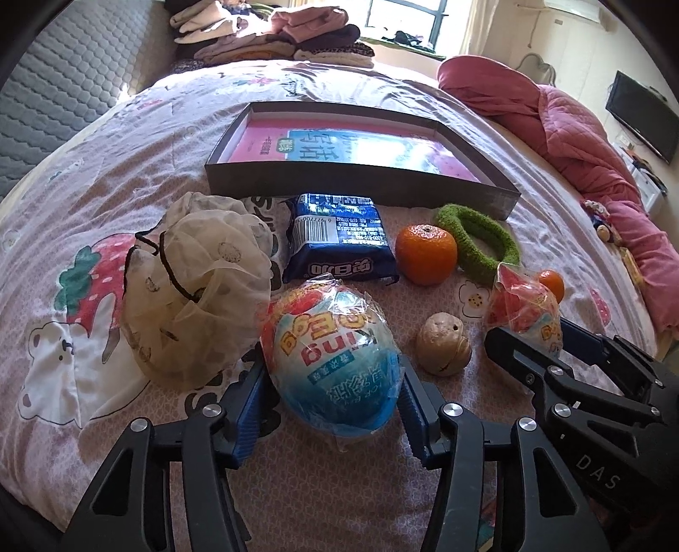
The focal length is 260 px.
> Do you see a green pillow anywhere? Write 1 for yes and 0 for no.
0
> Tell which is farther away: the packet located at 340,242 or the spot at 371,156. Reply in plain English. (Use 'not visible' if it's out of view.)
The spot at 371,156 sits farther back.
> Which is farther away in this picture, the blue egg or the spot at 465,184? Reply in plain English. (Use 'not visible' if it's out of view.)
The spot at 465,184 is the more distant one.
